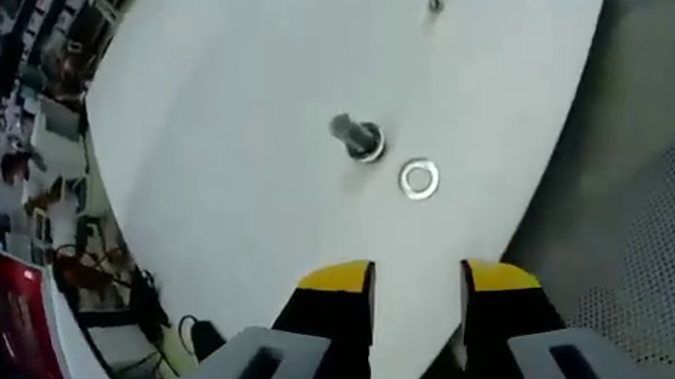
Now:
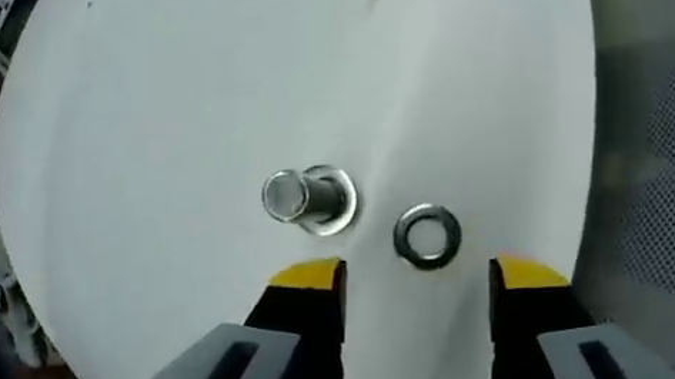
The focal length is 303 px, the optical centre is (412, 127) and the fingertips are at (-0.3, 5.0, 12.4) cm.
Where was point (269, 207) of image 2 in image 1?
[330, 127]
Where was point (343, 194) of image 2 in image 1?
[376, 139]
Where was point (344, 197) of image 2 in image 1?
[377, 140]
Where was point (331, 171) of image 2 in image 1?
[373, 127]
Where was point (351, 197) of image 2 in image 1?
[381, 142]
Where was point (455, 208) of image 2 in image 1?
[442, 166]
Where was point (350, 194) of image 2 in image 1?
[380, 140]
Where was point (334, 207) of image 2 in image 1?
[369, 146]
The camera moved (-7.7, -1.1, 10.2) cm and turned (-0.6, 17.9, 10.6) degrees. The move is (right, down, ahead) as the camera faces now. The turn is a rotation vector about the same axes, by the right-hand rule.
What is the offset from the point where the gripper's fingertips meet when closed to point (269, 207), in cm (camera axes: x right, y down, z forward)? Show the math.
In image 1: (330, 127)
Lens distortion: too large to triangulate
Depth ≈ 9.3 cm
Right of the camera ≈ -4.9 cm
Down from the camera ≈ 2.8 cm
From the fingertips = (right, down, depth) - fingertips = (-4.9, 2.8, 9.3) - (-0.3, 5.0, 12.4) = (-4.6, -2.2, -3.1) cm
If I closed now, would that point be between the fingertips? no
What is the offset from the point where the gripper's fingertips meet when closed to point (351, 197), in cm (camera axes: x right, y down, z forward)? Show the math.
In image 1: (381, 142)
Lens distortion: small
With the camera's turn undone = (381, 142) rotated by (0.6, -17.9, -10.6) degrees = (283, 155)
Shift in x = 283 - 351 = -68 px
Pixels from centre = 283 - 412 = -129 px
Depth = (focal length · move right - pixels from centre · move ahead) / shift = (303 · (-7.7) - (-129) · 10.2) / (-68) = (-2333.1 - (-1315.8)) / (-68) = -1017.3 / (-68) = 15.0 cm
Right of the camera = (x - centre x) · depth / focal length = (351 - 412) · 15.0 / 303 = -3.0 cm
Down from the camera = (y - centre y) · depth / focal length = (197 - 127) · 15.0 / 303 = 3.5 cm
From the fingertips = (right, down, depth) - fingertips = (-3.0, 3.5, 15.0) - (-0.3, 5.0, 12.4) = (-2.7, -1.5, 2.6) cm
If I closed now, would that point be between the fingertips? no
